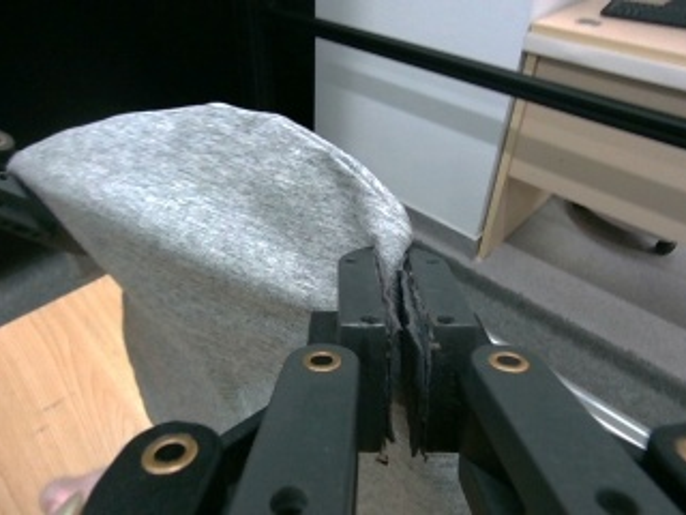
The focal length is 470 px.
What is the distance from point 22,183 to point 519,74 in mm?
886

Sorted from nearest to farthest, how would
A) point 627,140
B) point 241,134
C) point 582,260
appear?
point 241,134
point 627,140
point 582,260

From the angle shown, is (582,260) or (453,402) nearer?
(453,402)

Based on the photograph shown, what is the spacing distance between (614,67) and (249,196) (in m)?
1.128

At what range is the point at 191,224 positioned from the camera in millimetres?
139

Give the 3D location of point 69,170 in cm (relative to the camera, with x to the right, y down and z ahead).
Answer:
(-9.2, -2.9, 15.8)

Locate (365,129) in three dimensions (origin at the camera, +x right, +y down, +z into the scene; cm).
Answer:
(7.8, -43.7, 159.5)

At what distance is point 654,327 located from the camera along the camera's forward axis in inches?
51.50

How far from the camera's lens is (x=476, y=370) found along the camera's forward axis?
0.068m

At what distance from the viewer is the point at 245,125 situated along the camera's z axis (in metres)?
0.148

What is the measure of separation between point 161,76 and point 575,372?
1.407 meters

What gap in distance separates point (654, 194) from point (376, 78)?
84.0cm

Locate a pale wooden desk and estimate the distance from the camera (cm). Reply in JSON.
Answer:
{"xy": [659, 166], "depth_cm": 106.5}

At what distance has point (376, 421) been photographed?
79mm

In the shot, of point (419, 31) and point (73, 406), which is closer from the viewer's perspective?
point (73, 406)

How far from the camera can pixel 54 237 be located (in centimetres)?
17.5

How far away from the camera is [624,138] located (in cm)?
108.5

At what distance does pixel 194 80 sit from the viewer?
1429mm
